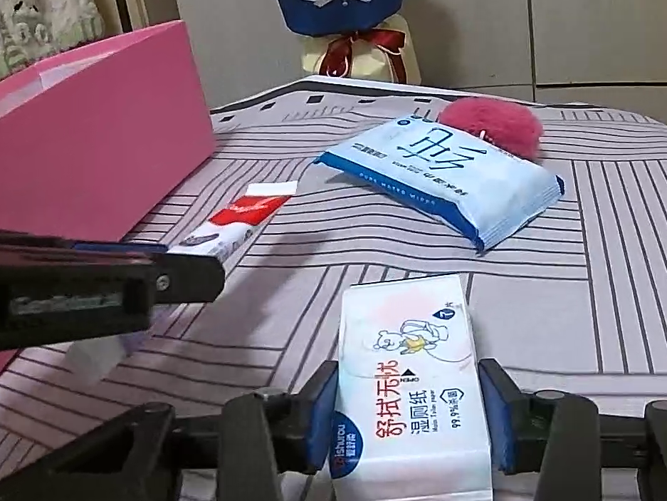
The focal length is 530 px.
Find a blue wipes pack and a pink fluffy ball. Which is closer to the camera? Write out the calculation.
Blue wipes pack: pixel (443, 172), depth ~ 28.4 cm
Pink fluffy ball: pixel (511, 126), depth ~ 31.9 cm
Depths: 28.4 < 31.9
Closer to the camera: blue wipes pack
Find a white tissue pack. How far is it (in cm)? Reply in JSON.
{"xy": [408, 455], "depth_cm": 11.4}
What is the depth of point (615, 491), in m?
0.131
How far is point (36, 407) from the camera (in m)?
0.194
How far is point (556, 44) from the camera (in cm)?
94.4
